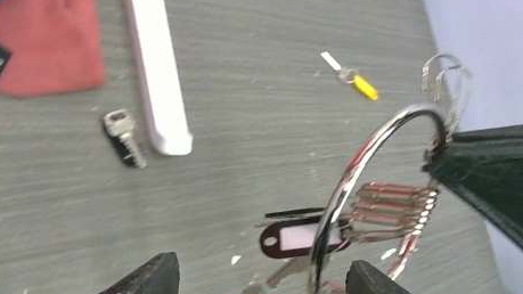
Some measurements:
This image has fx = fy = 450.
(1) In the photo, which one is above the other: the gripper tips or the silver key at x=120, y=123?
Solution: the silver key at x=120, y=123
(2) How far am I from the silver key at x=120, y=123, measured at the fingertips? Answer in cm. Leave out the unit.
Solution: 28.2
